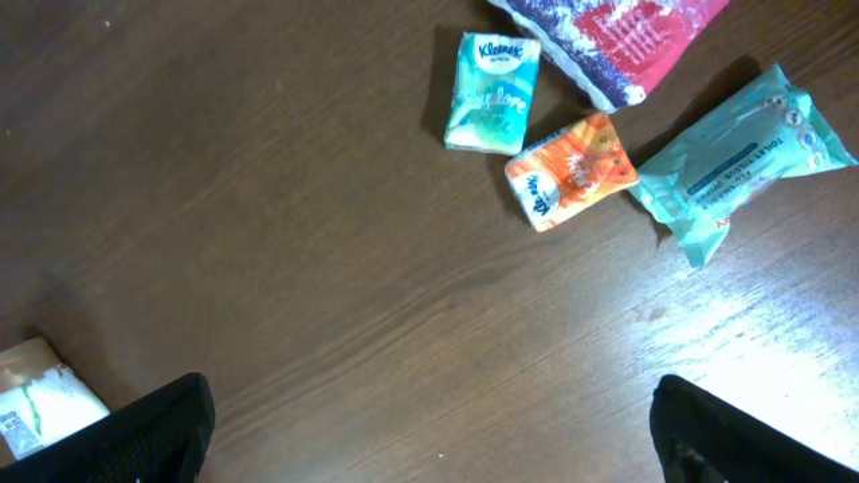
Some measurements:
Ignoring left-right and up-down, how far ahead of the fingers along the approach axis is the teal wipes packet at [765, 140] (cm)? Reply in plain English.
The axial distance from the jaws to the teal wipes packet at [765, 140] is 20.0 centimetres.
Please report the left/right offset of the teal wipes packet at [765, 140] from the gripper. (in cm) Reply in plain English.
The side-to-side move that centers the gripper on the teal wipes packet at [765, 140] is 21.1 centimetres to the right.
Along the hand's up/down axis, how far is the teal wipes packet at [765, 140] from the gripper's pointing line (cm)? Reply in plain English.
The gripper-frame vertical offset from the gripper line to the teal wipes packet at [765, 140] comes out to 1.6 centimetres up.
